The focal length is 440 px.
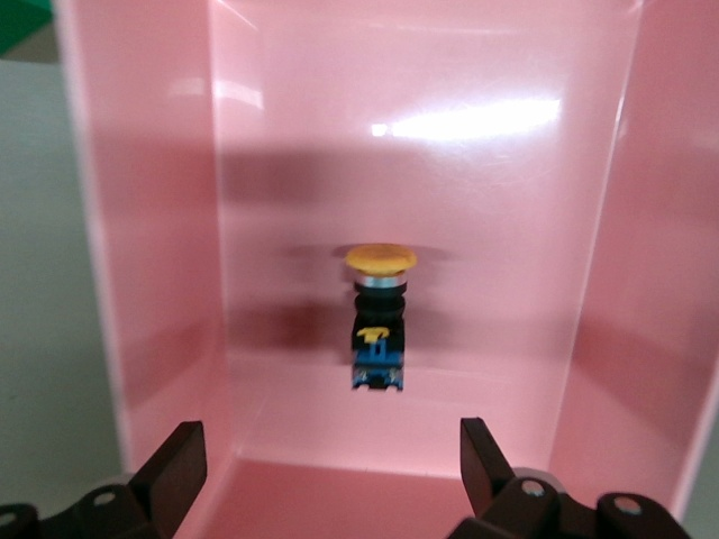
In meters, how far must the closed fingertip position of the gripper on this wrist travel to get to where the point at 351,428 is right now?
0.14

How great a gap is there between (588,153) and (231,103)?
195 mm

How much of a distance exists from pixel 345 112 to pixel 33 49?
17.5 cm

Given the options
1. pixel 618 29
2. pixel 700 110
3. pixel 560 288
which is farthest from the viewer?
pixel 560 288

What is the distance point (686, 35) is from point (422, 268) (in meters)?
0.16

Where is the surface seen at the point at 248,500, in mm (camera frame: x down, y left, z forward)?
(148, 73, 279)

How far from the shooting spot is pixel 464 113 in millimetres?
231

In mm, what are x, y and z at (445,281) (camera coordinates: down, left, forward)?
(6, -50, 260)

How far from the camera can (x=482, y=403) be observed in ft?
0.92

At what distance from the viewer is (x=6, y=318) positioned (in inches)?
11.28

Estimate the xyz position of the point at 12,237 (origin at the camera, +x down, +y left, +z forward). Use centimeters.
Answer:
(-2.1, 21.9, 27.0)

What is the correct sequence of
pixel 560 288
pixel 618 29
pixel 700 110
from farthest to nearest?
pixel 560 288, pixel 618 29, pixel 700 110

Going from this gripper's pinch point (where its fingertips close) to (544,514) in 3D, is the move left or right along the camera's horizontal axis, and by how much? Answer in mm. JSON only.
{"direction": "right", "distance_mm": 51}

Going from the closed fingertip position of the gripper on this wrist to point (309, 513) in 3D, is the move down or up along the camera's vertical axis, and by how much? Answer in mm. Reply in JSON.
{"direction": "down", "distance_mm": 93}

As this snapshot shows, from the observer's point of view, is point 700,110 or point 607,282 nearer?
point 700,110

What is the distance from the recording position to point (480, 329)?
267mm

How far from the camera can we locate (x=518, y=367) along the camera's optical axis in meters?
0.27

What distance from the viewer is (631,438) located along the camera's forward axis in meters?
0.21

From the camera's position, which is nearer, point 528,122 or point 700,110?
point 700,110

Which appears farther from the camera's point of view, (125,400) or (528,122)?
(528,122)

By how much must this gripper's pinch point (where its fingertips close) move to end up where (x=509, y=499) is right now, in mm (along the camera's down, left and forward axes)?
(-6, -45, -62)

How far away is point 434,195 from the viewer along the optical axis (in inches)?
9.67

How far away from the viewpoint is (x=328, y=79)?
0.758 feet

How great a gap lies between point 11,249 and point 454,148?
27.9 centimetres

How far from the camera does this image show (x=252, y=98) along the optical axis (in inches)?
9.31

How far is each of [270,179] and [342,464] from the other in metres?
0.20

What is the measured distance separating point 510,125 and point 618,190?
0.07 m
